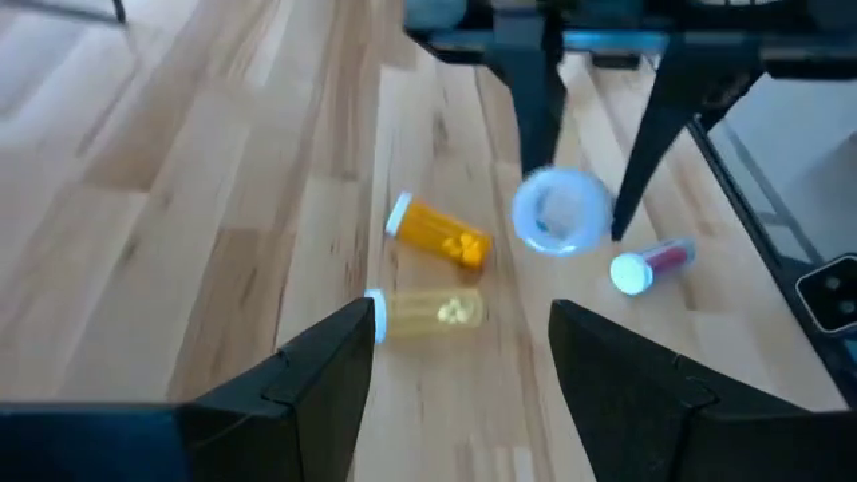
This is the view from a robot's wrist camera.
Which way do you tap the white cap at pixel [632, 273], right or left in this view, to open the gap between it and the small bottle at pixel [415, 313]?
Right.
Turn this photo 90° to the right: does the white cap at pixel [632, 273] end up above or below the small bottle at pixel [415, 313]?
Below.
